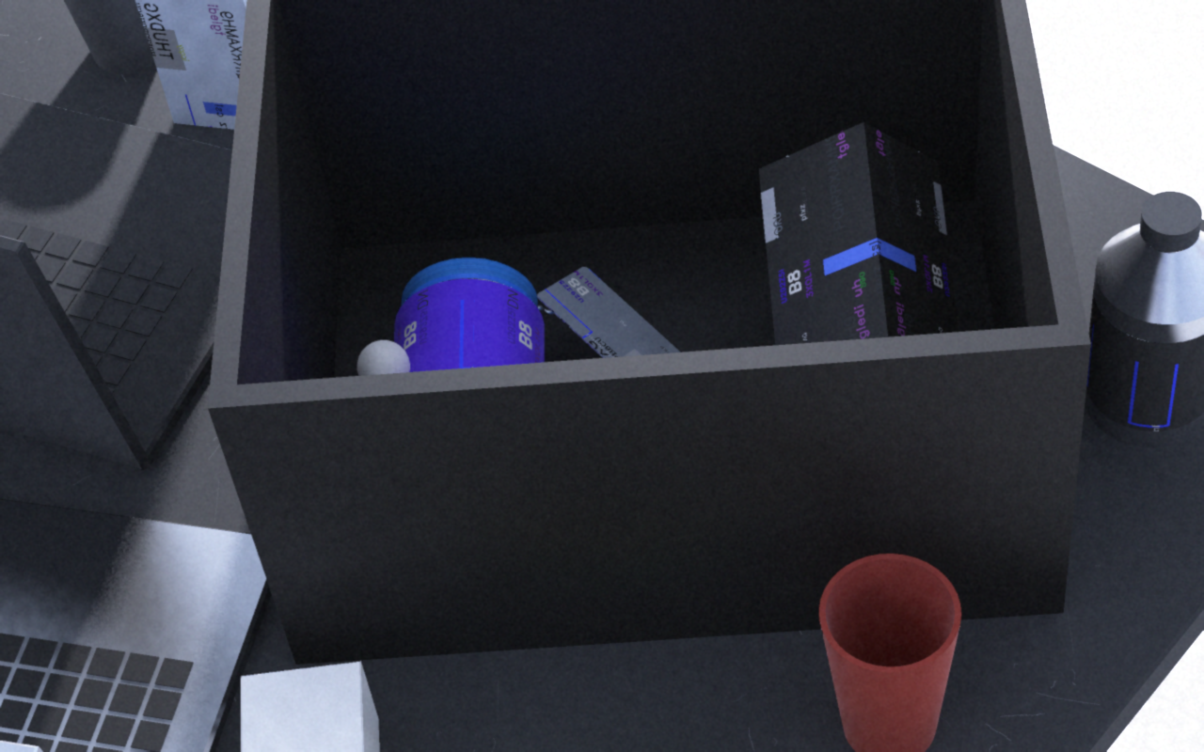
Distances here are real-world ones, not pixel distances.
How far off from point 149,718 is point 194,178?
38.1 cm

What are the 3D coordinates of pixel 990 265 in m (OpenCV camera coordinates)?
(0.218, -0.062, 1.408)

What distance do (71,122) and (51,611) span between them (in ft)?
1.205

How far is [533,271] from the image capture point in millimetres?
1468

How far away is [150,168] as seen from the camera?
5.037 feet

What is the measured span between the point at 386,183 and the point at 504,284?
0.401ft

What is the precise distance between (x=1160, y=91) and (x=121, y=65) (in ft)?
3.820

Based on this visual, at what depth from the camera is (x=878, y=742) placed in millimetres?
1228

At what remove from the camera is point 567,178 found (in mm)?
1449

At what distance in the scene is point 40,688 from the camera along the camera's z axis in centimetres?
130.6

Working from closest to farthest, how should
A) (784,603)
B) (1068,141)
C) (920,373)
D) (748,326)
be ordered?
(920,373)
(784,603)
(748,326)
(1068,141)

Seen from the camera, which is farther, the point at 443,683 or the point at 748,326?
the point at 748,326

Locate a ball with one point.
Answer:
(383,359)

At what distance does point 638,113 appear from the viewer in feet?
4.623

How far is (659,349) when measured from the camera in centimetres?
140.7

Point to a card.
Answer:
[602,317]

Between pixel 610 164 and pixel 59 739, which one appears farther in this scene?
pixel 610 164

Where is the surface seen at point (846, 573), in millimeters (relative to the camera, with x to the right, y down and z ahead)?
(117, 95, 1198)

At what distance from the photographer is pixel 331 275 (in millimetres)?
1447
